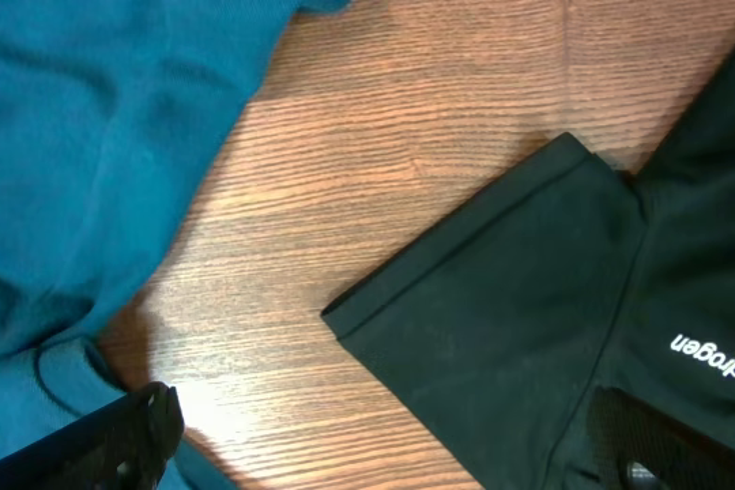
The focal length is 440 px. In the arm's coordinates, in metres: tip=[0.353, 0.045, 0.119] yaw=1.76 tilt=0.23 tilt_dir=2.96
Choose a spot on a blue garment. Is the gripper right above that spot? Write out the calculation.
Blue garment: at (105, 86)
Going straight down, the gripper lands at: (363, 256)
Gap right in the image ~ -0.115 m
Gap up in the image ~ 0.081 m
Image right, in the arm's axes = (cos(yaw), sin(yaw)) = (cos(1.76), sin(1.76)) = (-0.188, 0.982)
Image up, in the arm's axes = (-sin(yaw), cos(yaw)) = (-0.982, -0.188)
Move = gap right * image right + gap up * image up = -0.115 * (-0.188, 0.982) + 0.081 * (-0.982, -0.188) = (-0.058, -0.128) m
New position = tip + move = (0.353, 0.045) + (-0.058, -0.128) = (0.295, -0.083) m
Distance to move = sqrt((-0.058)**2 + (-0.128)**2) = 0.141 m
Lined up (within 0.02 m)? 0.141 >= 0.02, so no
